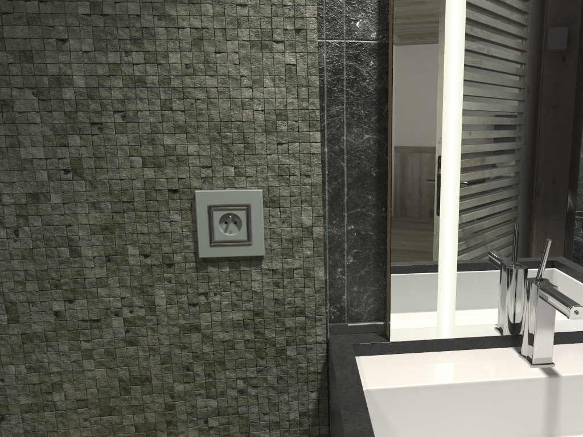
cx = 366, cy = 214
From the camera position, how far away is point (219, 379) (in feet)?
3.29

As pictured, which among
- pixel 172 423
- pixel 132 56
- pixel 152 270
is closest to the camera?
pixel 132 56

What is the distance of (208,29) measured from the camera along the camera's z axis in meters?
0.89

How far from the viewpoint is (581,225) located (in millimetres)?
1001

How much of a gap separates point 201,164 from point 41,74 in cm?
30

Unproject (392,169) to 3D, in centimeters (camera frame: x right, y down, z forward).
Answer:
(5, -8, 93)

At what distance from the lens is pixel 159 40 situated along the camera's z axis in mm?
880

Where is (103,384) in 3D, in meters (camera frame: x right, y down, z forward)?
(-0.51, 0.33, 0.97)

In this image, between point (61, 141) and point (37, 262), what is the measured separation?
227 millimetres

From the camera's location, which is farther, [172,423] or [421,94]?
[172,423]

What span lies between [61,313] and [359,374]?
1.89 ft

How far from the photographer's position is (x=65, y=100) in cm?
88

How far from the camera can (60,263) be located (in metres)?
0.92

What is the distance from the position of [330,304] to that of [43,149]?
0.60 m

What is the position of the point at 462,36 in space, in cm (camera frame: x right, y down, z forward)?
(18, -32, 90)

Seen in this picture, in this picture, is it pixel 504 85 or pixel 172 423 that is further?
pixel 172 423

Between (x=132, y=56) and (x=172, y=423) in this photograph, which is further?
(x=172, y=423)

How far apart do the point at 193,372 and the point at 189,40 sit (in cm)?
64

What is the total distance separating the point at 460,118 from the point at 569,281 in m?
0.41

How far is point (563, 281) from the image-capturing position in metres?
1.02

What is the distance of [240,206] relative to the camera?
932 mm

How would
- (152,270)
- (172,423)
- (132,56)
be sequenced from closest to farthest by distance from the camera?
1. (132,56)
2. (152,270)
3. (172,423)

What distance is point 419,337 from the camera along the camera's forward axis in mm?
997
